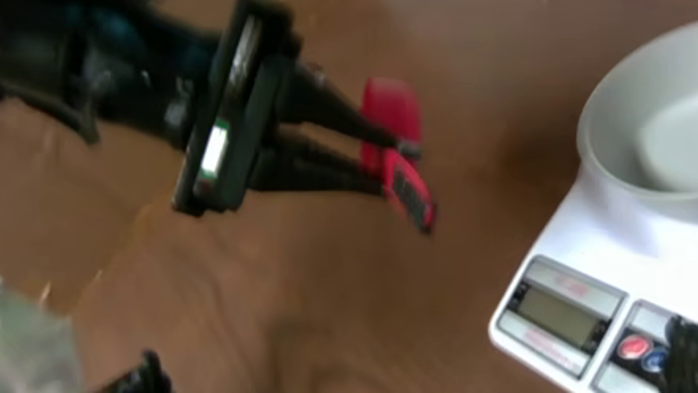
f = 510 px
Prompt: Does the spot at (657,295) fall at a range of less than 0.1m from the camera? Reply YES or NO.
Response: NO.

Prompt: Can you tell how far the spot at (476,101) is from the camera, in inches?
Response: Approx. 20in.

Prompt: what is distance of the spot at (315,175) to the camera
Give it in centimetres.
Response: Approx. 24cm.

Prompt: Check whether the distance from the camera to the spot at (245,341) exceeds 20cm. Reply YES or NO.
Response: YES.

